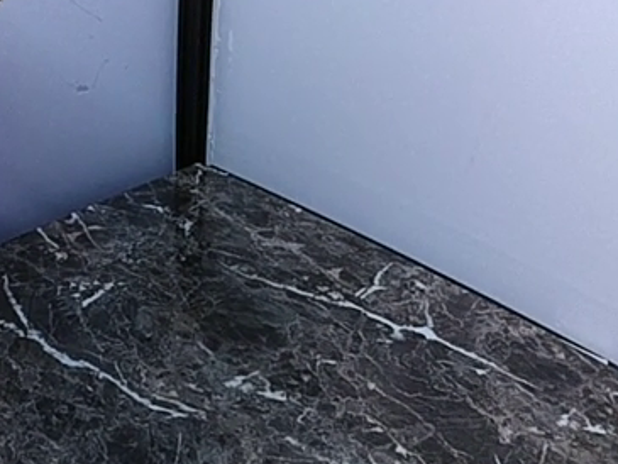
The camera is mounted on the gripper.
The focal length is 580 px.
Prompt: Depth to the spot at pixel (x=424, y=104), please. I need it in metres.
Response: 0.535 m

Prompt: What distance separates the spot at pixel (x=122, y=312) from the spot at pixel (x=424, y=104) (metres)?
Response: 0.330 m

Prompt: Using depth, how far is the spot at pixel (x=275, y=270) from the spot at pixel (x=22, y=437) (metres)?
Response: 0.270 m

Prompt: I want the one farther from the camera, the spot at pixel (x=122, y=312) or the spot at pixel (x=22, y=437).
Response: the spot at pixel (x=122, y=312)

